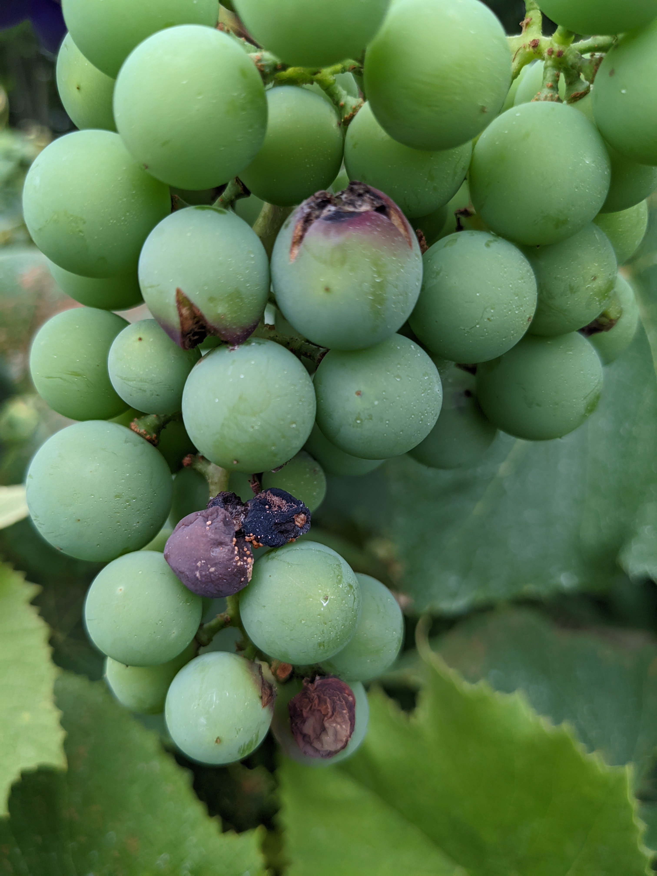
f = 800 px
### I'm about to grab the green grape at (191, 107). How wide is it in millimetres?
15

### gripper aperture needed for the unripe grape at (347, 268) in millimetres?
15

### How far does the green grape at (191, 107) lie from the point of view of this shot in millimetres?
76

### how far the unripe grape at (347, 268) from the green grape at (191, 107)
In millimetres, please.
21

